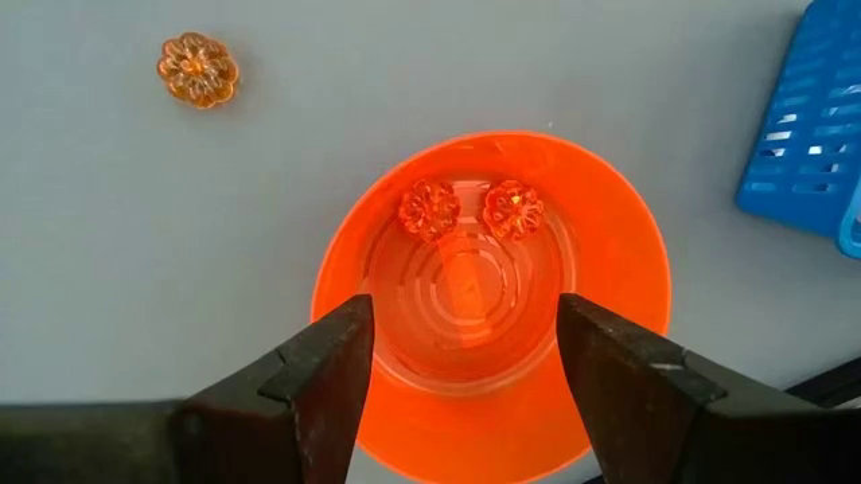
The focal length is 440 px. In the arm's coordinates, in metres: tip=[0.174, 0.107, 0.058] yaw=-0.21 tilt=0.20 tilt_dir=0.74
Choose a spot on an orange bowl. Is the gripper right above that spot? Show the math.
Orange bowl: at (491, 291)
Spot straight below the gripper: (432, 257)
Error right in the image ~ 0.025 m
Error up in the image ~ -0.015 m
Image right, in the arm's axes = (cos(yaw), sin(yaw)) = (cos(-0.21), sin(-0.21)) = (0.978, -0.208)
Image up, in the arm's axes = (-sin(yaw), cos(yaw)) = (0.208, 0.978)
Move = error right * image right + error up * image up = 0.025 * (0.978, -0.208) + (-0.015) * (0.208, 0.978) = (0.021, -0.020) m
Goal = tip + move = (0.174, 0.107) + (0.021, -0.020) = (0.195, 0.087) m
Distance to move = sqrt(0.021**2 + (-0.020)**2) = 0.029 m
Lined up (within 0.02 m)? 0.029 >= 0.02, so no
